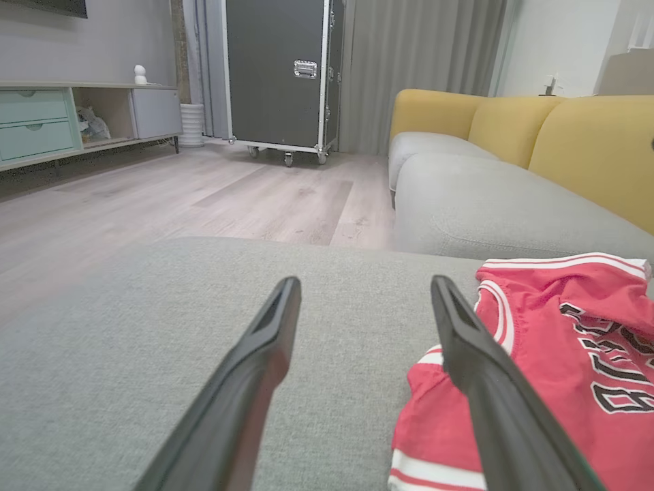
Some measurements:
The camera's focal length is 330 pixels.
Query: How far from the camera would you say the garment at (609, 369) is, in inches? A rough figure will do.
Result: About 8in.
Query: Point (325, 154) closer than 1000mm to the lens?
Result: No.
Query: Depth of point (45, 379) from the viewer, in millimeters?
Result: About 236mm.
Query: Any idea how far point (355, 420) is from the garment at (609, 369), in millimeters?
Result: About 184mm.
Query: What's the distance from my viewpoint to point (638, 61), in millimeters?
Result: About 1241mm.
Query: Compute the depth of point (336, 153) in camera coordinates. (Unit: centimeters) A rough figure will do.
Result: About 338cm.
